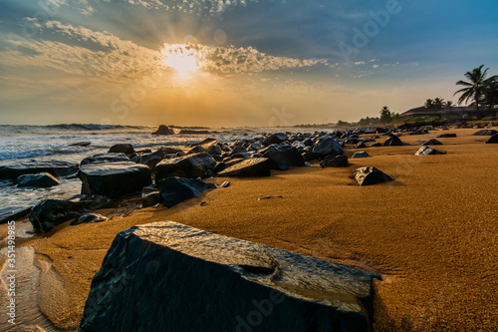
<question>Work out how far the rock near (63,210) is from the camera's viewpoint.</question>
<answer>Approx. 2.82 m.</answer>
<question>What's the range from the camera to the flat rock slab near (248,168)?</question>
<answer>Approx. 4.04 m.</answer>
